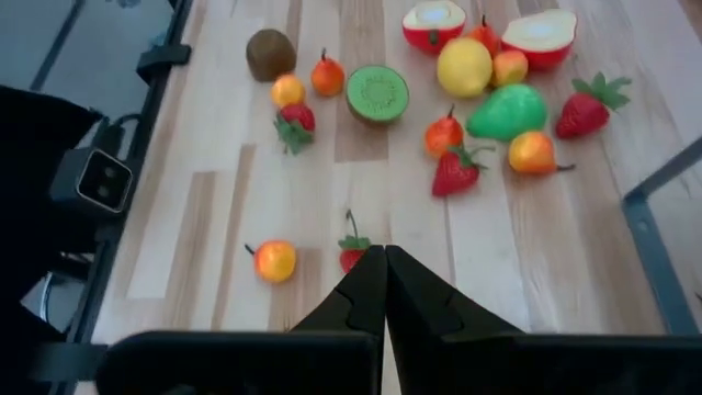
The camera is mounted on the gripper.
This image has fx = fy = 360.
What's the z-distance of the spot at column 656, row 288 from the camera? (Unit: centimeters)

roughly 22.6 centimeters

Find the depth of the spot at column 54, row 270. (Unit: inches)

roughly 11.9 inches

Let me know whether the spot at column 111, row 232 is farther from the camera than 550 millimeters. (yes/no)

no

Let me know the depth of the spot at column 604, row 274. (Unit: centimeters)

roughly 23.5 centimeters

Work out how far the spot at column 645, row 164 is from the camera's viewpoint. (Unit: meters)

roughly 0.261 meters

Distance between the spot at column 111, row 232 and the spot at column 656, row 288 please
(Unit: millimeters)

roughly 411 millimeters

